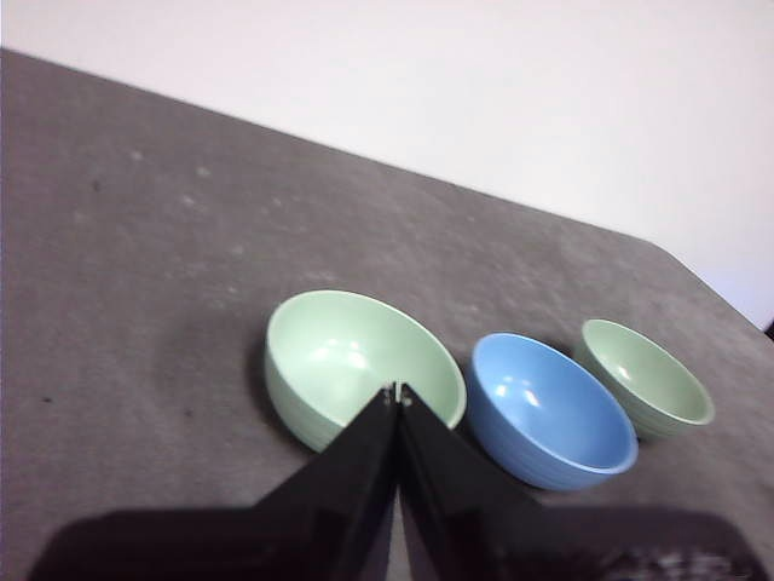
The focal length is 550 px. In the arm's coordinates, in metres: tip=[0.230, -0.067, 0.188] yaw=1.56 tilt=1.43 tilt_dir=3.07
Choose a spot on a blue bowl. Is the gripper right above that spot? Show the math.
Blue bowl: at (553, 410)
Spot straight below the gripper: below the picture
Gap right in the picture: about 0.213 m
Gap up in the picture: about 0.254 m
Picture right, in the arm's axes = (cos(yaw), sin(yaw)) = (cos(1.56), sin(1.56)) = (0.011, 1.000)
Picture up, in the arm's axes = (-sin(yaw), cos(yaw)) = (-1.000, 0.011)
Move = gap right * picture right + gap up * picture up = 0.213 * (0.011, 1.000) + 0.254 * (-1.000, 0.011) = (-0.252, 0.216) m
Goal = tip + move = (0.230, -0.067) + (-0.252, 0.216) = (-0.022, 0.149) m
Length of the move = sqrt((-0.252)^2 + 0.216^2) = 0.332 m
Lined up (within 0.02 m)? 0.332 >= 0.02, so no
